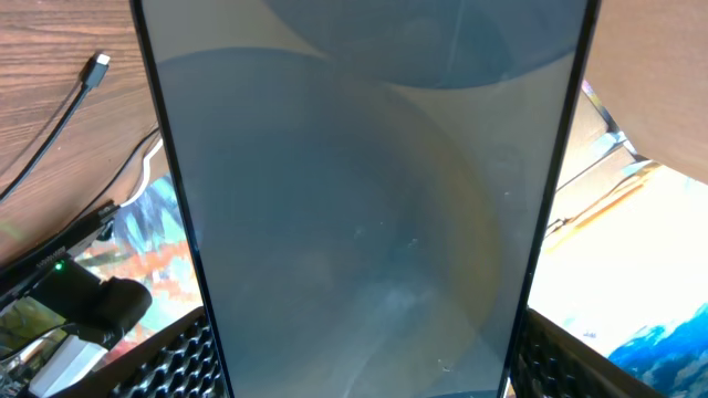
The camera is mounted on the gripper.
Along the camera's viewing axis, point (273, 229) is 7.7cm out.
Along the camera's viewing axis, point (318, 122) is 6.8cm out.
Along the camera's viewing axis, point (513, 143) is 6.8cm out.
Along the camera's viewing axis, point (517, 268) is 7.9cm out.
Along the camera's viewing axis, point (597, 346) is 119.6cm out.
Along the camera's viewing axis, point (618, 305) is 110.9cm out.
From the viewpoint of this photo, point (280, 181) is 7.3cm away.
